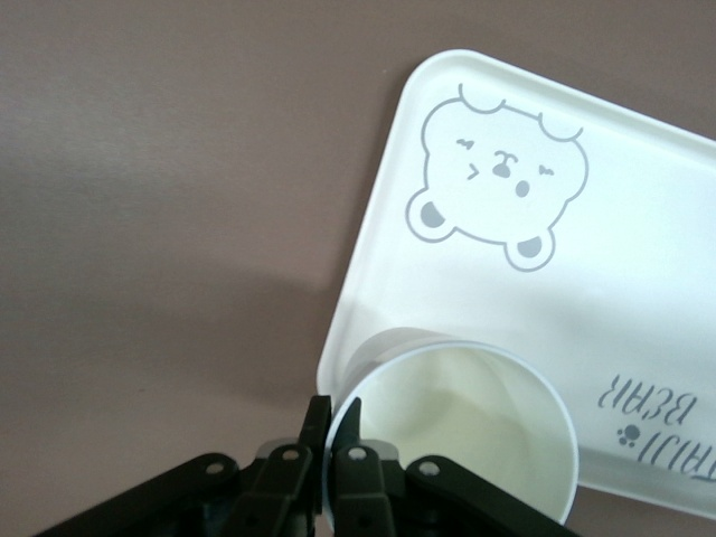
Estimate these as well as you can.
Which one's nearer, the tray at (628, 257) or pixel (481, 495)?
pixel (481, 495)
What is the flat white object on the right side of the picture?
It is a white tray with grey designs printed on it.
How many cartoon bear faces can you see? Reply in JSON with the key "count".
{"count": 1}
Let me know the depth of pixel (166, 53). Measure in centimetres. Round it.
23 cm
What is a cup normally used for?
A cup is normally used for holding drinks.
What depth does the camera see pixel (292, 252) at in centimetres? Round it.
25 cm
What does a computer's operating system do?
An operating system manages the computer's hardware and lets other programs run on it.
